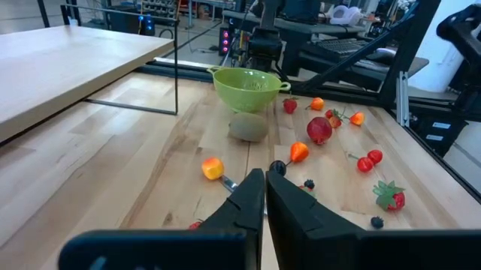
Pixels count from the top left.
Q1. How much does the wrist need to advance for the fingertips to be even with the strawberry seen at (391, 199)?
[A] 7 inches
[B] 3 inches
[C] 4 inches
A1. [A] 7 inches

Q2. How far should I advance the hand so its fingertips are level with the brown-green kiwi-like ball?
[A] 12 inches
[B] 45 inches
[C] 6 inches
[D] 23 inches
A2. [A] 12 inches

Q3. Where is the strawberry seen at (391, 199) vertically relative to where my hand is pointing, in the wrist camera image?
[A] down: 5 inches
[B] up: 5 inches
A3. [A] down: 5 inches

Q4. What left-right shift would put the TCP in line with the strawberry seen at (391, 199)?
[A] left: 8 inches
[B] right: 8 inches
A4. [B] right: 8 inches

